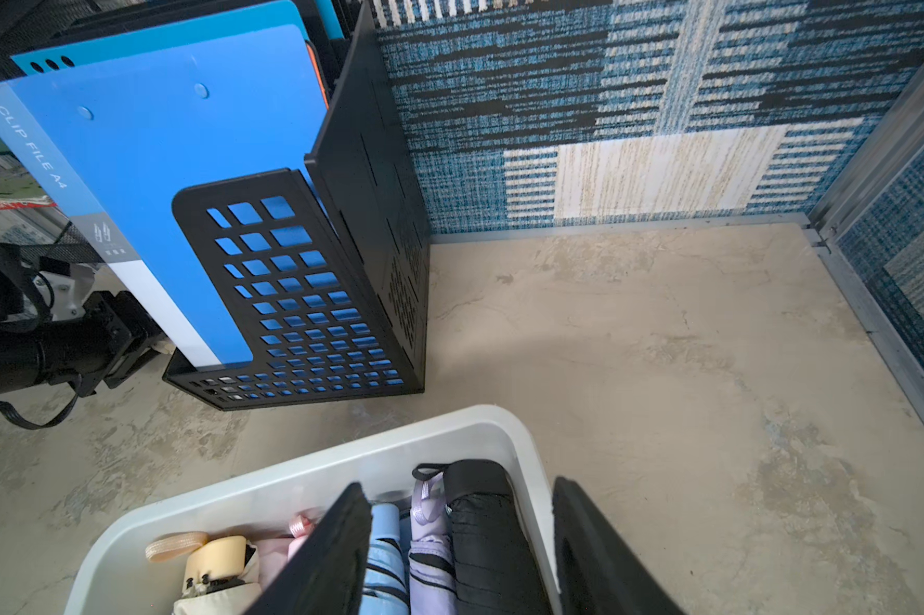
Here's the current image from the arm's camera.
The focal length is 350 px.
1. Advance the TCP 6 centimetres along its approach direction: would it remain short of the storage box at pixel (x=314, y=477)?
Yes.
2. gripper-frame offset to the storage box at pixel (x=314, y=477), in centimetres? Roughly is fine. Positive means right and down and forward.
-10, 11, 10
